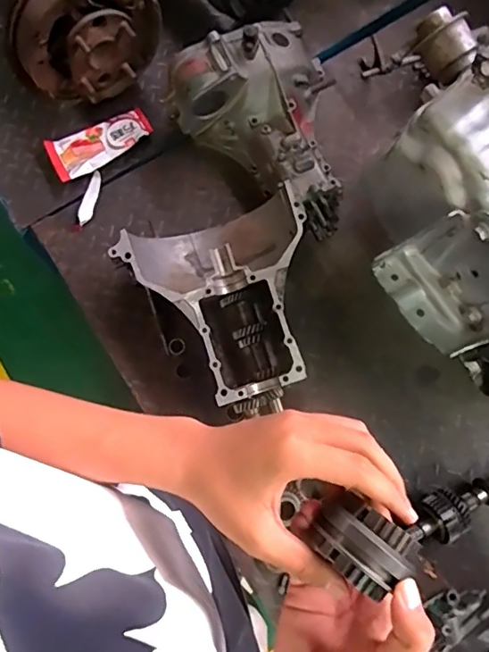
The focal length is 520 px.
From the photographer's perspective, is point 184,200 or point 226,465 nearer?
point 226,465

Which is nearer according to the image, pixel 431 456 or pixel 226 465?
pixel 226 465

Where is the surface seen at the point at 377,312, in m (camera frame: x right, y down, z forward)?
(0.232, -0.024, 0.908)

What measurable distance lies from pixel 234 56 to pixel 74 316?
0.880m

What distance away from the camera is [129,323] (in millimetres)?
877

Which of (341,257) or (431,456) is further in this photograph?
(341,257)

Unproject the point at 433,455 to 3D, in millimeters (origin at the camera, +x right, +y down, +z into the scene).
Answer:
(299, 204, 825)

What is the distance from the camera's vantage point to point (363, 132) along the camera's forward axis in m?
0.978

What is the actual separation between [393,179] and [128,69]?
510 millimetres

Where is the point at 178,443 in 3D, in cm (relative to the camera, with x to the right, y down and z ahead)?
(-4.9, 8.6, 38.4)

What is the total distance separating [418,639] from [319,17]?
1.084 meters

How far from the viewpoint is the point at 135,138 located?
944 mm

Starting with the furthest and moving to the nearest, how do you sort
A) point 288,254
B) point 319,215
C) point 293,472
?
point 319,215 > point 288,254 > point 293,472

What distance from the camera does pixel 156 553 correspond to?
0.400 m

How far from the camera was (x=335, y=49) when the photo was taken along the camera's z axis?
993 millimetres

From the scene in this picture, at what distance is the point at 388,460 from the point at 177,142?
75.6 cm

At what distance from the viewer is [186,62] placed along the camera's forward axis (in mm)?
836

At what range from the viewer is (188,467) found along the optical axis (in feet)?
1.214

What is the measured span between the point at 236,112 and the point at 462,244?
45.8 centimetres

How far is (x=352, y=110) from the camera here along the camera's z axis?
3.196 feet

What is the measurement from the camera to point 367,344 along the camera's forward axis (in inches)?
34.57

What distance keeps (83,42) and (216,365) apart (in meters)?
0.535

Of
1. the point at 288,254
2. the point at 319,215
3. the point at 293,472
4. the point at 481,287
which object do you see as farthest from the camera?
the point at 319,215
